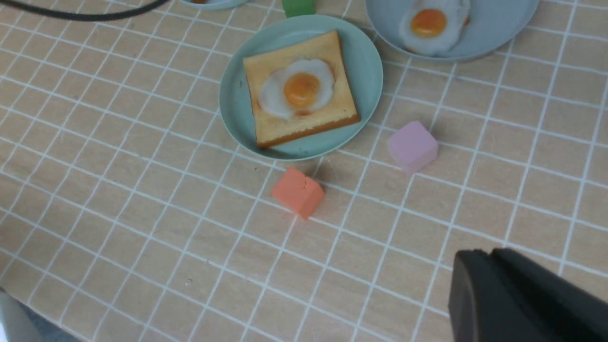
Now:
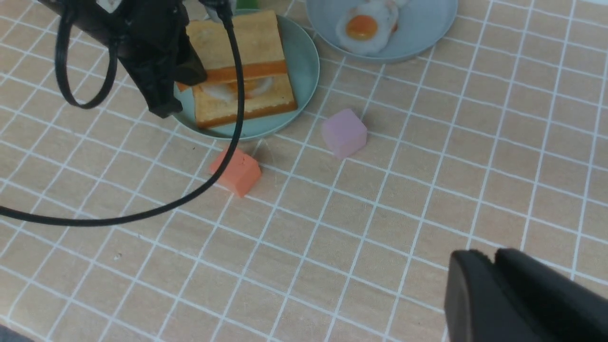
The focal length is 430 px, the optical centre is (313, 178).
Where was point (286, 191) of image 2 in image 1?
[351, 212]
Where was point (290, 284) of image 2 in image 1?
[360, 314]
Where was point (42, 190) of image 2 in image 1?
[115, 216]
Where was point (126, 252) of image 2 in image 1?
[195, 278]
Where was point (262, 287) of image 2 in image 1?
[331, 316]
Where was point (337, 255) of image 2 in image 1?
[409, 283]
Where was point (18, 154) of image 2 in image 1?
[92, 180]
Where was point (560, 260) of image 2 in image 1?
out of view
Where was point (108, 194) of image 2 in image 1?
[176, 218]
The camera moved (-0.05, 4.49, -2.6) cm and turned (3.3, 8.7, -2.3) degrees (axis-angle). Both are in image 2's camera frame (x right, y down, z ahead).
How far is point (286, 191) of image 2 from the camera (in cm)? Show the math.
Match in image 1: (351, 212)
Lens distortion: small
Without the rotation = (351, 212) rotated by (-3.3, -8.7, 2.3) degrees = (284, 237)
Disparity in y = 237 - 191 = 46 px
Pixels from centre = 237 - 178 = 59 px
Depth = (focal length * move down - pixels from centre * move ahead) / disparity = (430 * 4.49 - 59 * (-2.6)) / 46 = (1930.7 - (-153.4)) / 46 = 2084.1 / 46 = 45.3 cm
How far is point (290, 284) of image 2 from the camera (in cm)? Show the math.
Match in image 1: (360, 314)
Lens distortion: small
Without the rotation = (360, 314) rotated by (-3.3, -8.7, 2.3) degrees = (289, 342)
Disparity in y = 342 - 284 = 58 px
Pixels from centre = 342 - 178 = 164 px
Depth = (focal length * move down - pixels from centre * move ahead) / disparity = (430 * 4.49 - 164 * (-2.6)) / 58 = (1930.7 - (-426.4)) / 58 = 2357.1 / 58 = 40.6 cm
